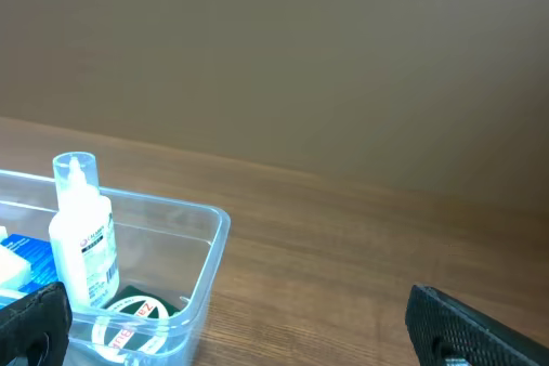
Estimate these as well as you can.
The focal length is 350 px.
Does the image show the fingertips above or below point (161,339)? above
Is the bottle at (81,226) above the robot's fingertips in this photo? yes
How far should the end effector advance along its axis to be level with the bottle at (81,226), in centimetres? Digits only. 15.0
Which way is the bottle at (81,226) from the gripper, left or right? left
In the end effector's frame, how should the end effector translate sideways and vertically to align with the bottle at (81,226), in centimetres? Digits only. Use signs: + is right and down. [-12.6, 7.6]
